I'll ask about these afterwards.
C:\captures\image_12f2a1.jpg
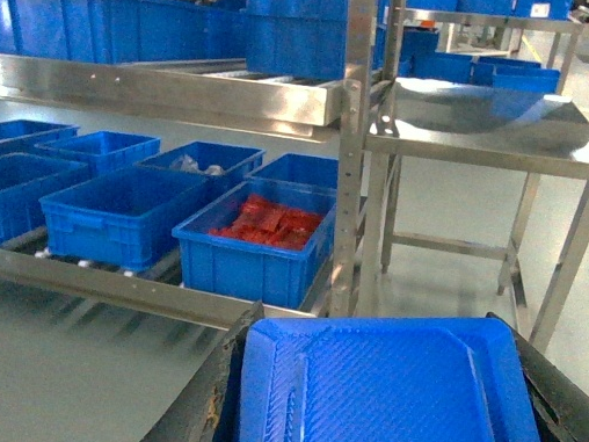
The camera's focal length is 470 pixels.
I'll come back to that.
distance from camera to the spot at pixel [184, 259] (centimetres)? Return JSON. {"value_cm": 122.5}
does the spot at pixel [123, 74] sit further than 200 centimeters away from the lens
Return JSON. {"value": false}
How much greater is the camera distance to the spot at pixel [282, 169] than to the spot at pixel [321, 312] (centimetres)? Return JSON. {"value_cm": 77.2}
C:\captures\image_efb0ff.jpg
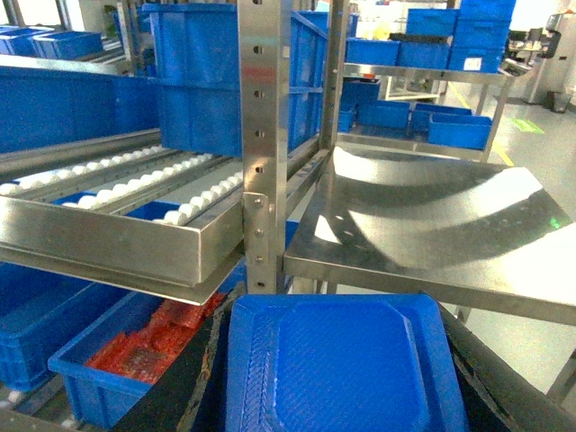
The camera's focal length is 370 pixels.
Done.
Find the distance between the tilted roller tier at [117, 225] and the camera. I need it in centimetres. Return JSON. {"value_cm": 42.1}
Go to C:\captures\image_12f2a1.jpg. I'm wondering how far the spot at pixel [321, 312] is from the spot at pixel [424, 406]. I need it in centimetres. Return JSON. {"value_cm": 112.9}
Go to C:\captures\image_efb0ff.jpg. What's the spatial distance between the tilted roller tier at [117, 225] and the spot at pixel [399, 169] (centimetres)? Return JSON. {"value_cm": 76.2}
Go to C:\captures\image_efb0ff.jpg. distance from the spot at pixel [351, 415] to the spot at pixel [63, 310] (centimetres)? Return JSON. {"value_cm": 101.8}
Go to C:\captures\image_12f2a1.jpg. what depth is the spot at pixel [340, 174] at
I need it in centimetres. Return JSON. {"value_cm": 107.2}
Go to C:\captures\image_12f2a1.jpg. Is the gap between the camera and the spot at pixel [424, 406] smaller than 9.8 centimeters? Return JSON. {"value": true}
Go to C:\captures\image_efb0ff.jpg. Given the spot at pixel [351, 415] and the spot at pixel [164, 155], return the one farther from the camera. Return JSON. {"value": "spot at pixel [164, 155]"}
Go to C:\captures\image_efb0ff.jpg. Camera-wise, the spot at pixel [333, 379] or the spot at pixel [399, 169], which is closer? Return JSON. {"value": "spot at pixel [333, 379]"}
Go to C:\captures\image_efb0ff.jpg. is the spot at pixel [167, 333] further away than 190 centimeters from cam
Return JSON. {"value": false}
